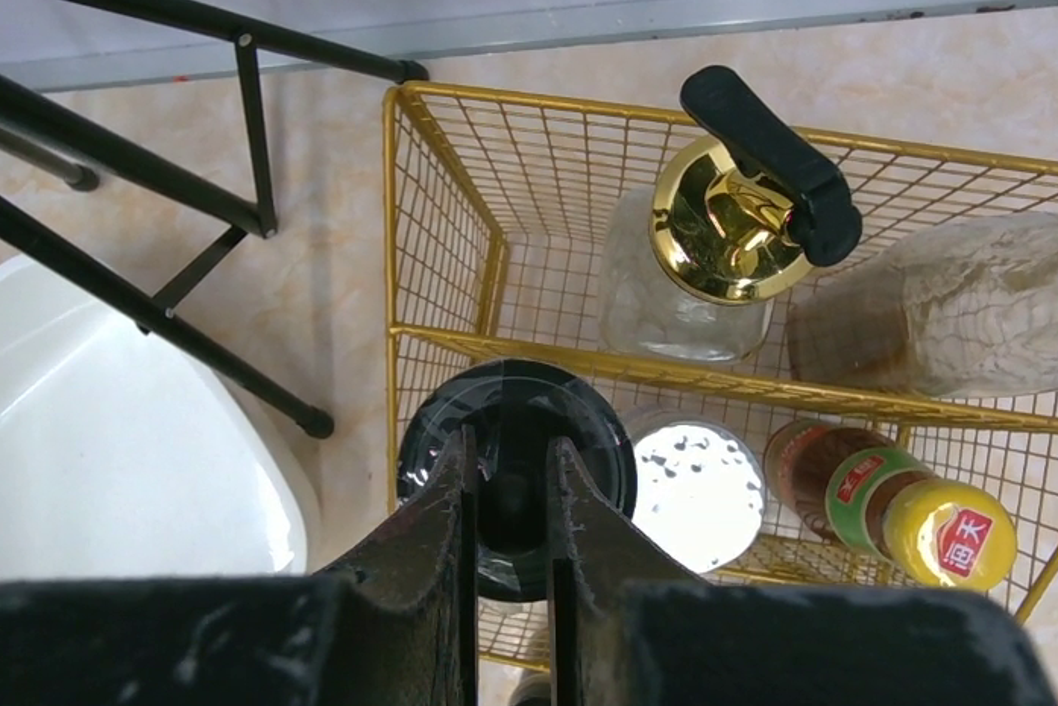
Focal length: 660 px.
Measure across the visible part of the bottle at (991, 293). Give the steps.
Real span ~ 5.2 cm
Edge pixels: (973, 219), (1016, 393)
Apparent span = sqrt((1016 - 973)**2 + (393 - 219)**2) = 179 px
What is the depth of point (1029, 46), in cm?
40.7
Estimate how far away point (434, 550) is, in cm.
8.3
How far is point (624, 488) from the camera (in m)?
0.17
